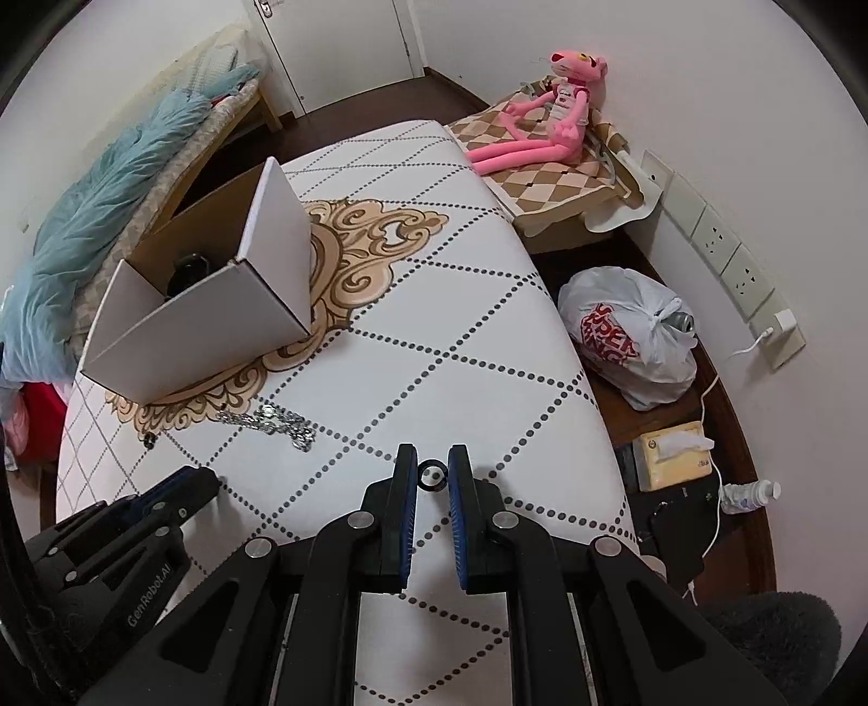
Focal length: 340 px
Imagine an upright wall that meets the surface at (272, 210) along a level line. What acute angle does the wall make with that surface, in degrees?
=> 2 deg
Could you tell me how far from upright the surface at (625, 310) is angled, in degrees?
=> 61 deg
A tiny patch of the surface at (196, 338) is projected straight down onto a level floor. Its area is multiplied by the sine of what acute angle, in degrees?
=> 1 deg
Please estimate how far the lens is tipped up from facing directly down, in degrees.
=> 30 deg
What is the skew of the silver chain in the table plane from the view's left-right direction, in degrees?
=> 13 deg
